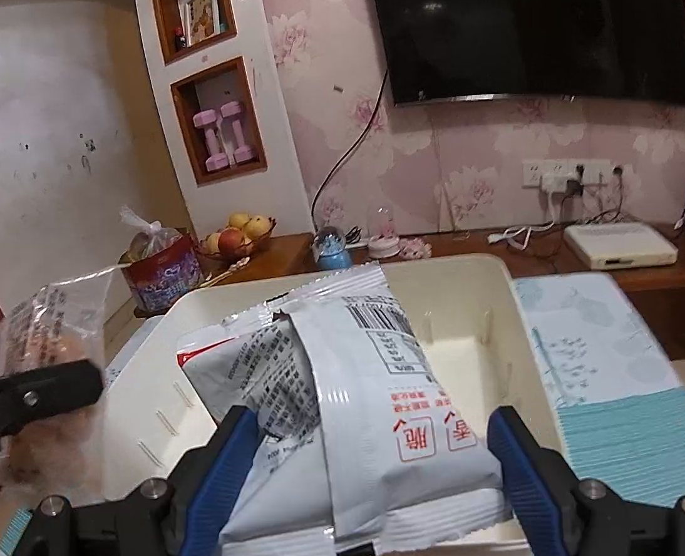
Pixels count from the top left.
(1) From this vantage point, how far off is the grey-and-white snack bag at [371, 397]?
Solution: 9.6 cm
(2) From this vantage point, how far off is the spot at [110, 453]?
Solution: 23.3 cm
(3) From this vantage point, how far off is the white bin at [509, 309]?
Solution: 25.9 cm
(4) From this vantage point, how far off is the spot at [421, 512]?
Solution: 8.3 cm
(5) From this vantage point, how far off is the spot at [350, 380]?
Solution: 10.0 cm
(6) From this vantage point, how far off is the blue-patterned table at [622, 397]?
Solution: 23.3 cm
